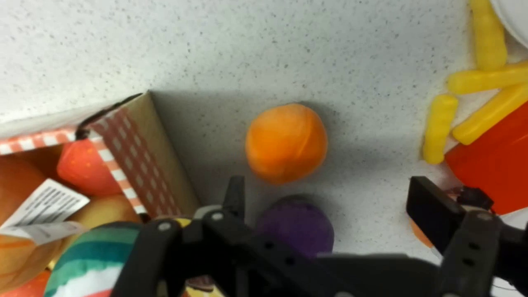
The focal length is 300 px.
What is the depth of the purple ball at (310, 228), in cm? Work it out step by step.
Physical span ≈ 5.9 cm
Edges: (268, 207), (334, 240)
Span in the image = √((334 - 268)² + (240 - 207)²) = 74 px
Distance = focal length × physical span / span in the image = 300 × 5.9 / 74 = 23.9 cm
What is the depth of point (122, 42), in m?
0.197
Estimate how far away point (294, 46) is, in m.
0.194
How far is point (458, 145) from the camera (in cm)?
22.5
